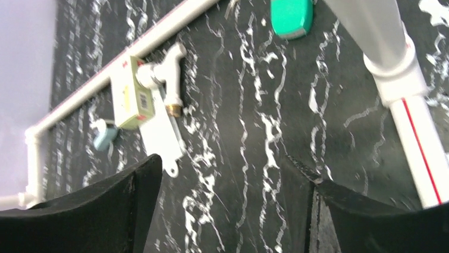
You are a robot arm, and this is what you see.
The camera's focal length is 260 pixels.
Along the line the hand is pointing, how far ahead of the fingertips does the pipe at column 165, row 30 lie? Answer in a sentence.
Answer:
In the pointing direction, the distance still to close between the jaws and the pipe at column 165, row 30 is 30.1cm.
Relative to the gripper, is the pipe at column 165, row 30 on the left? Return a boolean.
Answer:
True
